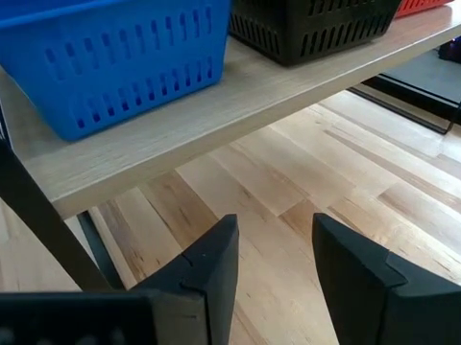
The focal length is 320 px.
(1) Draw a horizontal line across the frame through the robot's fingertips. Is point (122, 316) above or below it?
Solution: In the frame, point (122, 316) is below the robot's fingertips.
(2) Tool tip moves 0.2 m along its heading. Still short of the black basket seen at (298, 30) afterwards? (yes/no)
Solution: No
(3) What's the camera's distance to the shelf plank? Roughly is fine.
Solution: The camera is 0.13 m from the shelf plank.
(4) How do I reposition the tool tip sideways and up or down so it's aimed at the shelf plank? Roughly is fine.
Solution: 0.08 m left and 0.01 m up to line up with the shelf plank.
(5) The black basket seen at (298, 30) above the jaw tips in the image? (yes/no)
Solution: Yes.
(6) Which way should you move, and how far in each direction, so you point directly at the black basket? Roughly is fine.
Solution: Translate 0.02 m right and 0.07 m up.
